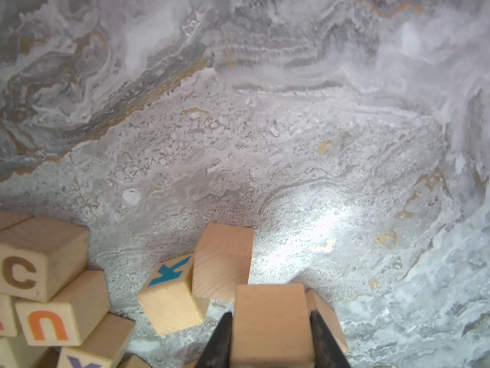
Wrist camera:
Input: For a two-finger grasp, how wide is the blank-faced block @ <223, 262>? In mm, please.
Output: About 30 millimetres.
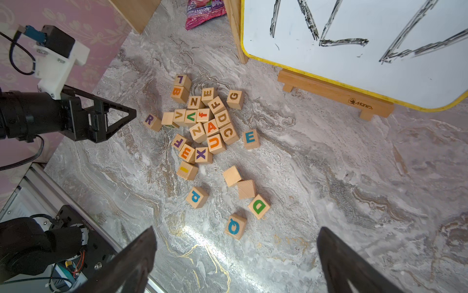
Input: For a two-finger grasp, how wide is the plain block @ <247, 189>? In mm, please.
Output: About 33 millimetres.
